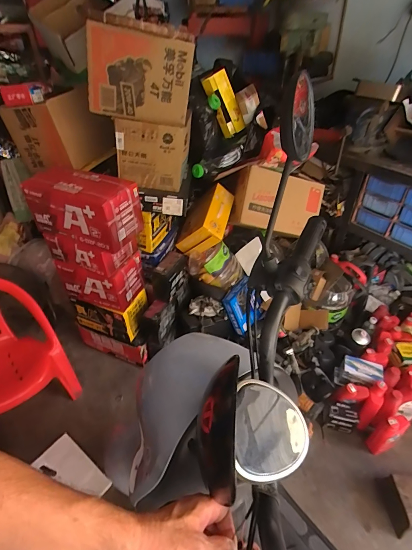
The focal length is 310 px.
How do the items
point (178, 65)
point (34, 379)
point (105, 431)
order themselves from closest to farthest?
point (178, 65) < point (34, 379) < point (105, 431)

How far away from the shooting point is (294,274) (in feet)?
1.514

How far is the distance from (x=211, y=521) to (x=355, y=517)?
3.841ft

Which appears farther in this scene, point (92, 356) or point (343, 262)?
point (343, 262)

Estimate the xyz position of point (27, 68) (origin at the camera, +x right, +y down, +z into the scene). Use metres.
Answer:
(-0.857, -0.988, 1.502)

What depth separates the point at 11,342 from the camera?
146.6 centimetres

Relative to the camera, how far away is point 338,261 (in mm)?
2021

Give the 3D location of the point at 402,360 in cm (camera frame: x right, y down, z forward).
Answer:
(97.1, 42.1, 155.3)

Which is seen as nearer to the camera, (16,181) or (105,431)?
(105,431)

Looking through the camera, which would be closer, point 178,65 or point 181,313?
point 178,65

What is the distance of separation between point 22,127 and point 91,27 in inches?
18.52

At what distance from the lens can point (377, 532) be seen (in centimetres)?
116.9

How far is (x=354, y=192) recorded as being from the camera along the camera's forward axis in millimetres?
1947

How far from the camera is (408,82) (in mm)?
1910

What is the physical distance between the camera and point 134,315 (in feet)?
5.205

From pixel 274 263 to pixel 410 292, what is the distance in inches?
87.22

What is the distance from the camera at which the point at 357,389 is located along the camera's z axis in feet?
4.589

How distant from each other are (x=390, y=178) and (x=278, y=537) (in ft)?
6.199

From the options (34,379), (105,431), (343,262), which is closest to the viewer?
(34,379)

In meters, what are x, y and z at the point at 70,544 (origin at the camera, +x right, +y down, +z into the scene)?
(-0.133, 0.265, 0.309)

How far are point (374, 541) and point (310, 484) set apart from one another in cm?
26.5

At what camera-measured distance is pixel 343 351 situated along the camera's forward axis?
5.277 ft

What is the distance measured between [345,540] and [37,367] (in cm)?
138.2
